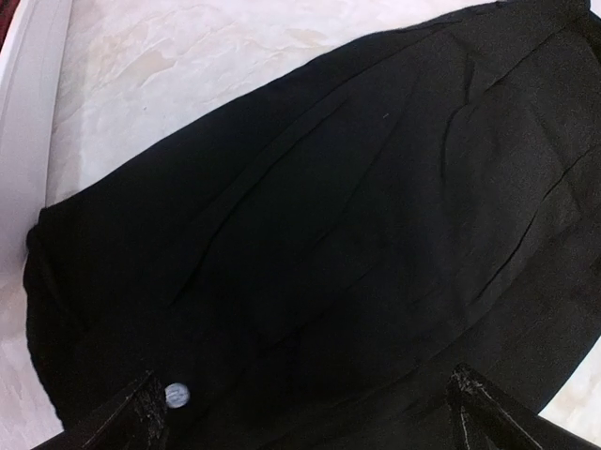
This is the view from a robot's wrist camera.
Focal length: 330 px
Seen from the camera, the spot at pixel [111, 234] lies at a depth of six inches.
Seen from the camera, the spot at pixel [24, 185] lies at a depth of five inches.
Seen from the camera, the spot at pixel [457, 91] lies at a depth of eight inches.
Seen from the camera, the spot at pixel [152, 265] lies at a depth of six inches.
Seen from the camera, the spot at pixel [226, 71] lies at a depth of eight inches.
